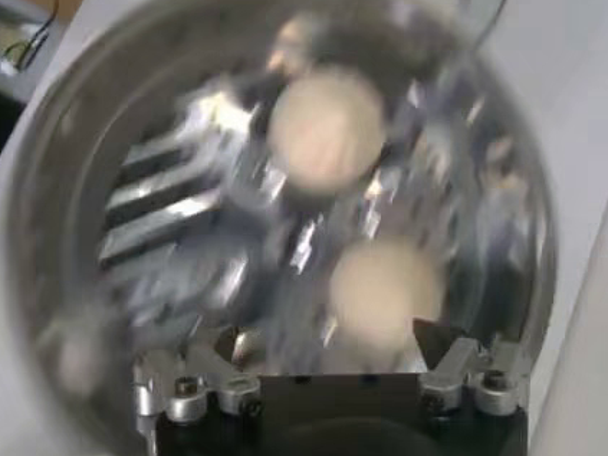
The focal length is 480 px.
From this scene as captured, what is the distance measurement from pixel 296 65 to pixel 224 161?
83 millimetres

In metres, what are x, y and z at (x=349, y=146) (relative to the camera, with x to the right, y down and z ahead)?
(0.028, -0.050, 0.290)

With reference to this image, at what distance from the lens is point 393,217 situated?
325 mm

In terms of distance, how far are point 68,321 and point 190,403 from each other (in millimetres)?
162

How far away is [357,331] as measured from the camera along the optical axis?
30.2cm

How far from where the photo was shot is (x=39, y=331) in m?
0.237

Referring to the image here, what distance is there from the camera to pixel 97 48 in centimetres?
25.0

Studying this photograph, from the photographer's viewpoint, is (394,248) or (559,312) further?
(559,312)

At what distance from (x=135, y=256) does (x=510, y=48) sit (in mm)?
456

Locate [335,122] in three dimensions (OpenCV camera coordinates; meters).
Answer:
(0.019, -0.063, 0.285)

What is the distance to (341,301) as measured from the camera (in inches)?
12.04

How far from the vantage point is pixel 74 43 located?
0.461 metres

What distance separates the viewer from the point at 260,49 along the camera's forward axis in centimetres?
32.1

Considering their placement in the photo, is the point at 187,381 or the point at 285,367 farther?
the point at 285,367

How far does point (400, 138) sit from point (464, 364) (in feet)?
0.644

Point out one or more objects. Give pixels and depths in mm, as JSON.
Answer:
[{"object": "steamer", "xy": [68, 248], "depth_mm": 287}]

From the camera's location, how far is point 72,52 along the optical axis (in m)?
0.459

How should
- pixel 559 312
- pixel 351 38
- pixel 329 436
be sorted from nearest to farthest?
pixel 329 436
pixel 351 38
pixel 559 312
